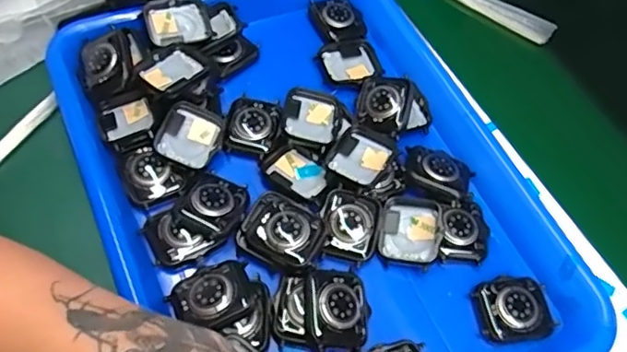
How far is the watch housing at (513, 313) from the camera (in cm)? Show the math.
Edges: (475, 308), (549, 308)
Real size ≈ 4.4 cm
Size in the image = 549 − 475 = 74 px
Focal length ≈ 550 px
Distance = focal length × real size ÷ size in the image = 550 × 4.4 ÷ 74 = 32.7 cm
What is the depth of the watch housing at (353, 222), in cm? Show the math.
Edges: (350, 191), (350, 261)
Real size ≈ 4.3 cm
Size in the image = 261 − 191 = 70 px
Distance = focal length × real size ÷ size in the image = 550 × 4.3 ÷ 70 = 33.8 cm
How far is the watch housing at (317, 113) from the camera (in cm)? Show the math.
Edges: (283, 108), (343, 123)
Real size ≈ 4.2 cm
Size in the image = √((343 − 283)² + (123 − 108)²) = 62 px
Distance = focal length × real size ÷ size in the image = 550 × 4.2 ÷ 62 = 37.3 cm
